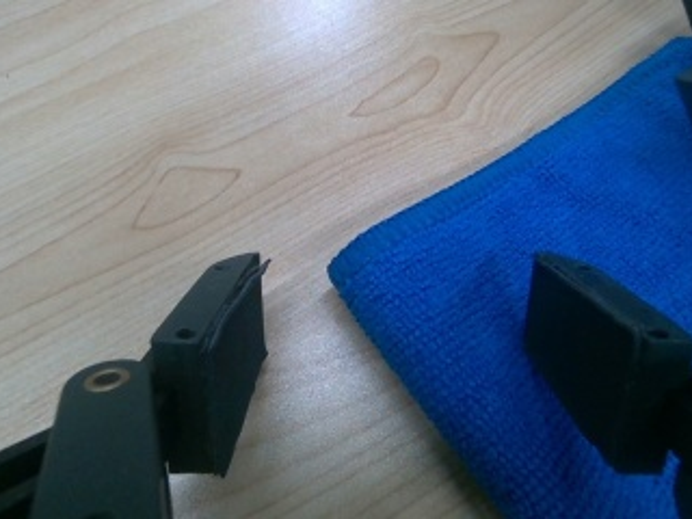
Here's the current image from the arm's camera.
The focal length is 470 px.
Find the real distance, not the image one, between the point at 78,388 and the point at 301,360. about 0.055 metres
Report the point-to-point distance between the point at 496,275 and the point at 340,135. about 0.064 metres
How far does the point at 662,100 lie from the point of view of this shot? about 0.130 metres
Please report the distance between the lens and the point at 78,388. about 0.060 metres
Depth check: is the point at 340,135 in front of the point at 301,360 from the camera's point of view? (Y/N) N
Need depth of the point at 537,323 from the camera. about 0.088 metres
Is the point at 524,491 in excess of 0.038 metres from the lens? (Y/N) Y
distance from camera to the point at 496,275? about 0.098 metres
